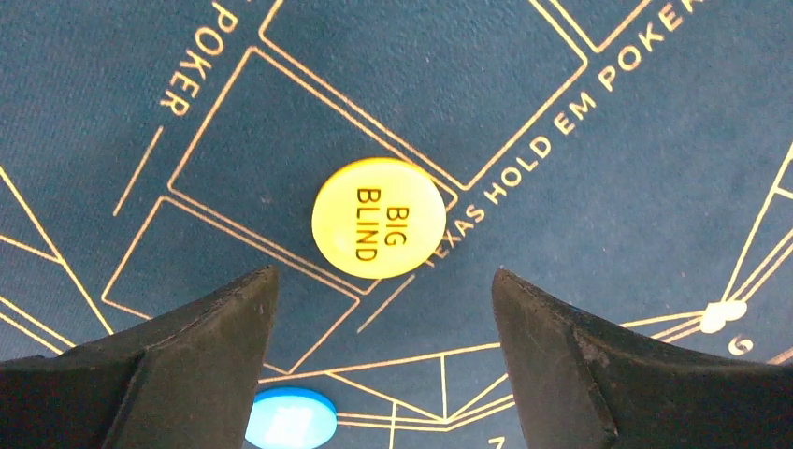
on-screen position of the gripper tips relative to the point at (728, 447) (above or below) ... Above.
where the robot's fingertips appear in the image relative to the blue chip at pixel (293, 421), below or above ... Above.
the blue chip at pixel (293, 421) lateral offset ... Left by 5cm.
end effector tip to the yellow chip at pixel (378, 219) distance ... 2cm.
